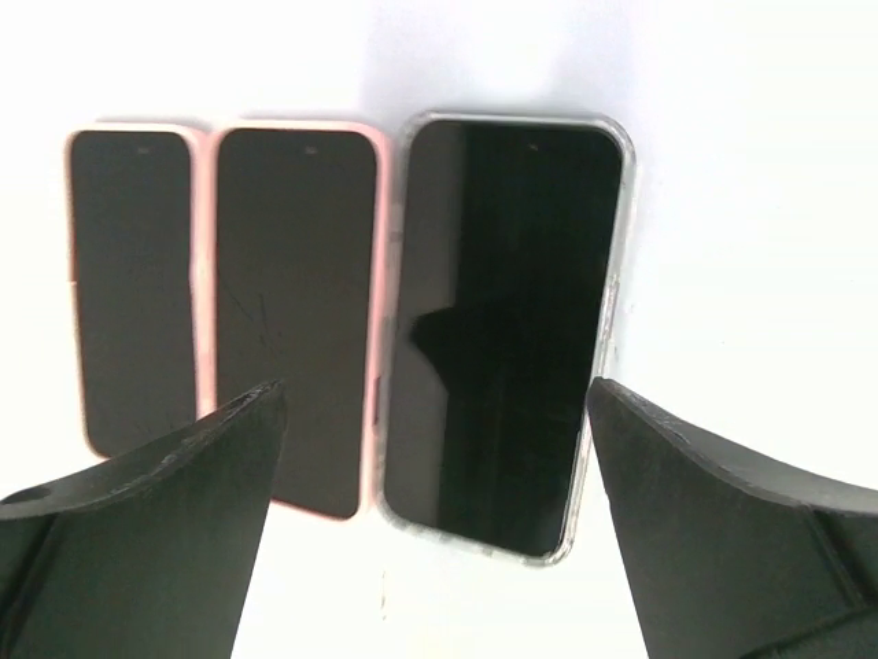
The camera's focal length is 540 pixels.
required lateral move for the phone at 299,184 ... left
the phone at 299,184 depth along approach from the fingertips (centimetres) ... 7.9
